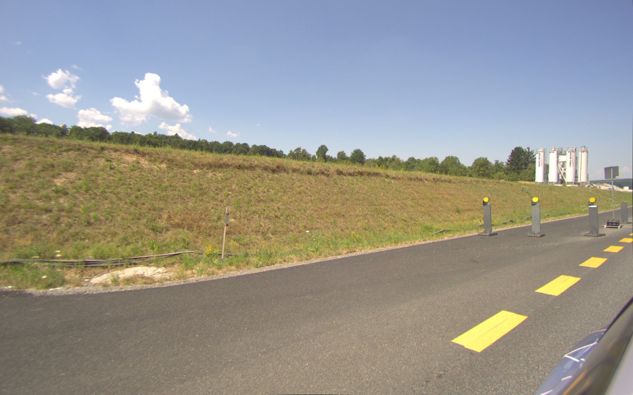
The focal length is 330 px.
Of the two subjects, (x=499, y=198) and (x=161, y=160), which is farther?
(x=499, y=198)

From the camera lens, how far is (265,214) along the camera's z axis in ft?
38.8

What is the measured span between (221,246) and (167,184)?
11.9 feet

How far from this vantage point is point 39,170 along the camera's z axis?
956cm

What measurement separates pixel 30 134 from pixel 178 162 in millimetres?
5210

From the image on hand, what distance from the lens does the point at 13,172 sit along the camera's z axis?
9.20 meters

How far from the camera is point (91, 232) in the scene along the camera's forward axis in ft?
27.4

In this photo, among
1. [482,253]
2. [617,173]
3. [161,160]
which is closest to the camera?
[482,253]

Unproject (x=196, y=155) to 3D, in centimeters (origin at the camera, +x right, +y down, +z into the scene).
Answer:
(-482, -152, 1365)

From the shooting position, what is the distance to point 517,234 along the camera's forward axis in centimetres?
1267

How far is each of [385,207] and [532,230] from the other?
6.31 meters

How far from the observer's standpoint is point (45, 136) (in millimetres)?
11230

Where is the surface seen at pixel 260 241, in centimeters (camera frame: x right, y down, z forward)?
(-164, 144, 1028)

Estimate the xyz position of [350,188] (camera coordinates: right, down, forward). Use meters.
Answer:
(1.95, -0.26, 16.89)

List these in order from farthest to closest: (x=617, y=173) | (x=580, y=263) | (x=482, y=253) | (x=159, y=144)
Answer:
(x=617, y=173) → (x=159, y=144) → (x=482, y=253) → (x=580, y=263)

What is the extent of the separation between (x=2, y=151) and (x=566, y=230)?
2045cm

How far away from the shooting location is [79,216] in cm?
863

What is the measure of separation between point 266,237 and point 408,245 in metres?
4.50

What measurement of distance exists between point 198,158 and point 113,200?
4.38 metres

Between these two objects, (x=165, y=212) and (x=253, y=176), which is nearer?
(x=165, y=212)

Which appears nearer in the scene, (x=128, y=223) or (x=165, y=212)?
(x=128, y=223)

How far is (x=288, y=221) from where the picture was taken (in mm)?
12000

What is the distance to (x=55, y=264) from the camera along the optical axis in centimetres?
710
